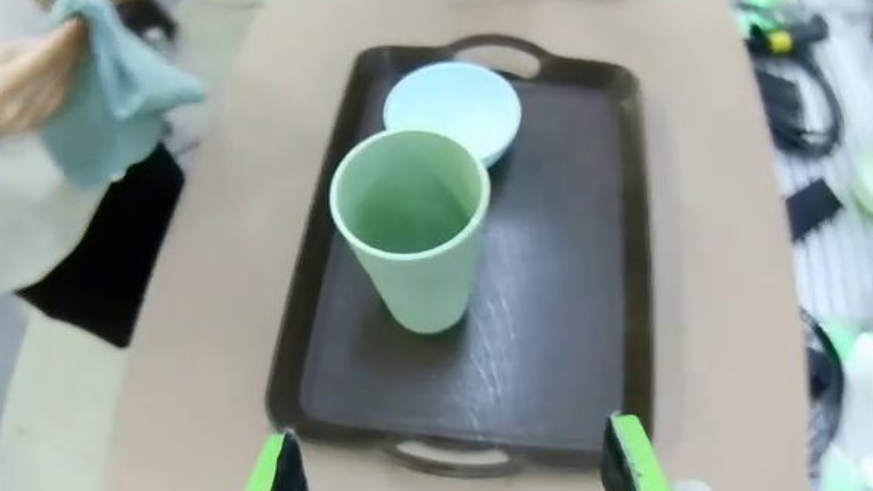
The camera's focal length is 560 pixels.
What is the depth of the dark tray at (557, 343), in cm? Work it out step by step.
Actual size ≈ 28.4 cm
Edge pixels: (308, 221), (650, 276)
Apparent size = √((650 − 308)² + (276 − 221)²) = 346 px
Distance = focal length × actual size / apparent size = 560 × 28.4 / 346 = 46.0 cm
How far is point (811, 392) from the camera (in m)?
0.49
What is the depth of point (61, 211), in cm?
52.1
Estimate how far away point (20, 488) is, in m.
1.21
